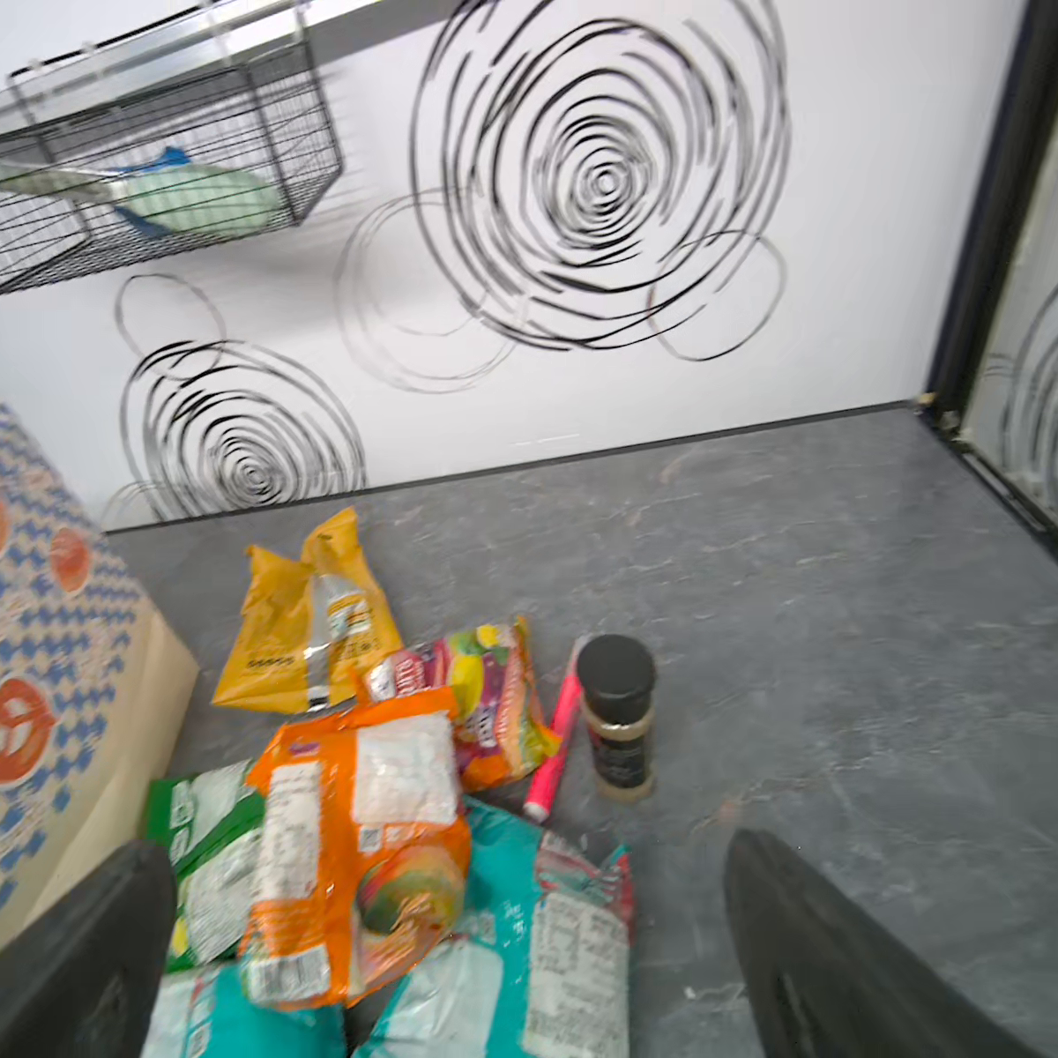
Would rotating the camera to the right push the orange snack packet @ column 363, row 831 further from the centre of view? yes
After a quarter turn clockwise of the image, which of the teal packet @ column 522, row 989 or the green packet @ column 204, row 813 lies closer to the left edge? the teal packet
Flicking between left and right images of a stereo camera here, which would appear to jump less: the teal packet @ column 522, row 989 or the green packet @ column 204, row 813? the green packet
Pulling the green packet @ column 204, row 813 toward the side edge of the photo it's farthest from: left or right? right
Moving straight at a fixed speed, which of the teal packet @ column 522, row 989 or the green packet @ column 204, row 813 would take the camera fewer seconds to touch? the teal packet
